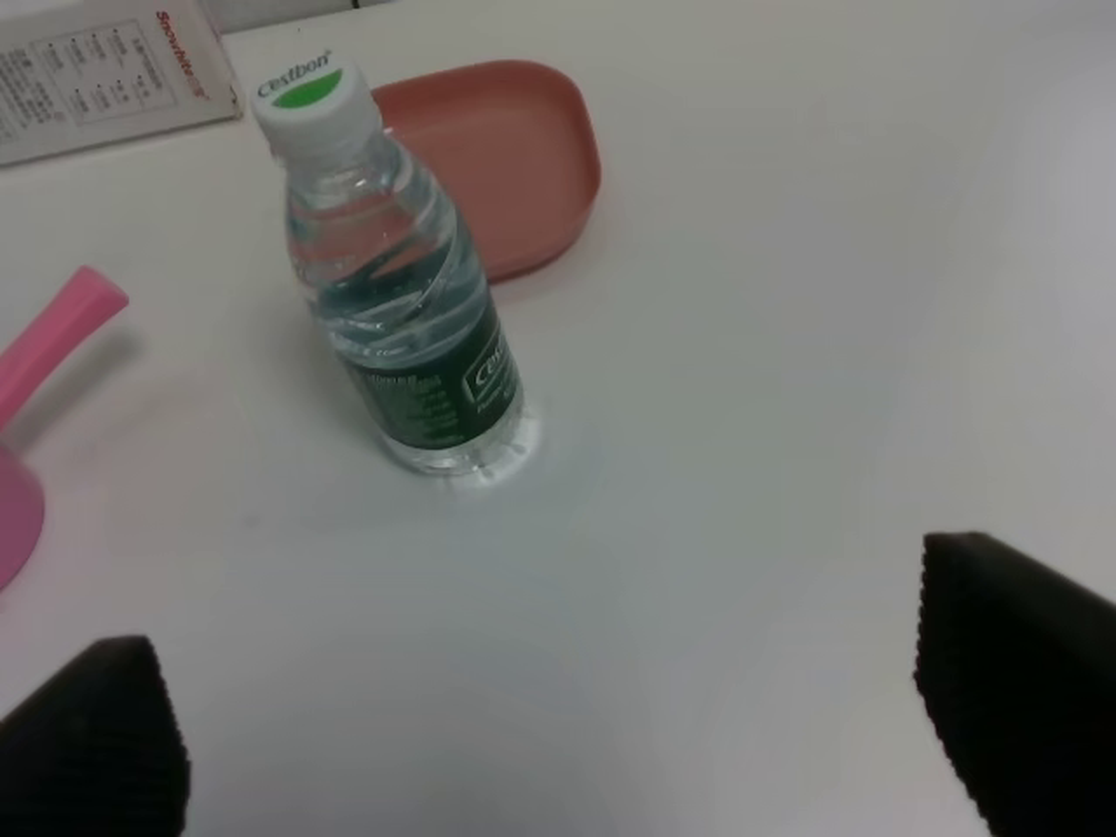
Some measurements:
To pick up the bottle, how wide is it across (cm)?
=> Approximately 5.1 cm.
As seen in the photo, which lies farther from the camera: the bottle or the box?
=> The box.
